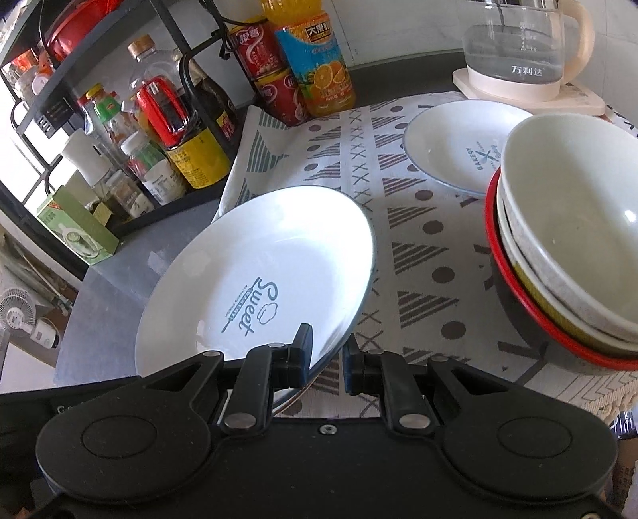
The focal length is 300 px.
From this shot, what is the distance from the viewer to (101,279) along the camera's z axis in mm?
422

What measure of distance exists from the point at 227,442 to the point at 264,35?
486mm

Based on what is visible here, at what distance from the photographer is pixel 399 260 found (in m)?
0.246

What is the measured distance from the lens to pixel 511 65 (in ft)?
0.816

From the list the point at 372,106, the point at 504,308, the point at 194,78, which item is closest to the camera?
the point at 504,308

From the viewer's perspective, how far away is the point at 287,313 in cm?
18.4

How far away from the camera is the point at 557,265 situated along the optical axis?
92mm

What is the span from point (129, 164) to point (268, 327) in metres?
0.413

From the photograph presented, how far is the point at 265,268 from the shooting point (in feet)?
0.696

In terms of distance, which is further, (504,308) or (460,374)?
(504,308)

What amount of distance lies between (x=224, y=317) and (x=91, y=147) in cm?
43.9

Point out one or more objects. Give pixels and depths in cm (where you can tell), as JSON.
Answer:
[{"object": "orange juice bottle", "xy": [319, 60], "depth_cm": 35.1}, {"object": "glass kettle", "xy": [522, 44]}]

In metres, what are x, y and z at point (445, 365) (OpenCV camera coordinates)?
(0.035, 0.030, 0.080)

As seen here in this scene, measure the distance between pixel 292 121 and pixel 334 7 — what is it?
0.217m

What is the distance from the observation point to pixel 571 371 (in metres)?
0.147

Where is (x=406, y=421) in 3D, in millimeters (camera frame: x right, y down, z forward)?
(17, 34, 56)

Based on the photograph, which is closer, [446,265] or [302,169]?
[446,265]

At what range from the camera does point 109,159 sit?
401 millimetres
